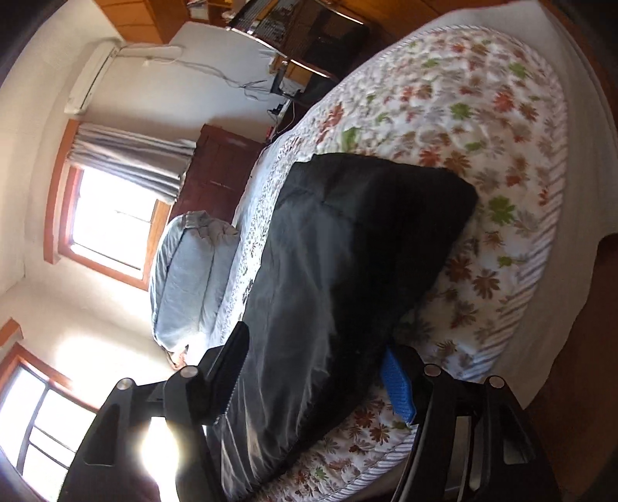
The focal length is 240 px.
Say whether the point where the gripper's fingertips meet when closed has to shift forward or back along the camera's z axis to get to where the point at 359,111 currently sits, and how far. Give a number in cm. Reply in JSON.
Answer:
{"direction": "forward", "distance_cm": 8.3}

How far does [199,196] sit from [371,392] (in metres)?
2.121

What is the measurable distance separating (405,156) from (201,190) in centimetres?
208.6

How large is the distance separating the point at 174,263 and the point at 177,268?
1.64 inches

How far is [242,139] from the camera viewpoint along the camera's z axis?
177.1 cm

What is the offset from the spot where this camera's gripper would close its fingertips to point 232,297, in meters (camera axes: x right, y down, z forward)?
(-0.274, 0.086, 0.669)

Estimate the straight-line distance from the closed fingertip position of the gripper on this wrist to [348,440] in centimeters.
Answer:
9.5

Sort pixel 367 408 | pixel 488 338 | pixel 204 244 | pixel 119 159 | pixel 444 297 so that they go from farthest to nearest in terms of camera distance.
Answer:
pixel 119 159 → pixel 204 244 → pixel 367 408 → pixel 444 297 → pixel 488 338

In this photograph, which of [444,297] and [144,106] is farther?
[144,106]

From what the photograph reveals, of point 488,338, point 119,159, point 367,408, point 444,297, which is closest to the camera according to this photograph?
point 488,338

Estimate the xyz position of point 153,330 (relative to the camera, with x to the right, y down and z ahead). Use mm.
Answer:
(-944, 406, 1161)

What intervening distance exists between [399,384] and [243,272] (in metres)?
0.598

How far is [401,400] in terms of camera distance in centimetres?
7.2

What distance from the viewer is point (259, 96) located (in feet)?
5.732

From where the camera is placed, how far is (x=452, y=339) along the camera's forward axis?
9.9 cm

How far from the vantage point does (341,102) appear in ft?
0.933

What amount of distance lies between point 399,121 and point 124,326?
10.423 feet

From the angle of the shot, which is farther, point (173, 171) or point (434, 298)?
point (173, 171)

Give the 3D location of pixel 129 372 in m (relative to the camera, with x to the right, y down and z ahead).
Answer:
(-1.790, 1.081, 1.651)

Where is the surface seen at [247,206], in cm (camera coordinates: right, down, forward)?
(-31.9, -29.1, 116.1)

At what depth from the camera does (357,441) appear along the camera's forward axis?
12.8 centimetres

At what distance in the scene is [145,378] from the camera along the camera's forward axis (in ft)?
5.634

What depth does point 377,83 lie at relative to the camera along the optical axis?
194 millimetres

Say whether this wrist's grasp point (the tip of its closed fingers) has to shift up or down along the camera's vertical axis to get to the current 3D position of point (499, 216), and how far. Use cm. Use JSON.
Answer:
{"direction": "up", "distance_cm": 5.9}

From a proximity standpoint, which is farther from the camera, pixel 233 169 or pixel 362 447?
pixel 233 169

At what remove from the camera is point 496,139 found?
85mm

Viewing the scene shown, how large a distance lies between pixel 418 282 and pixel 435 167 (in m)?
0.067
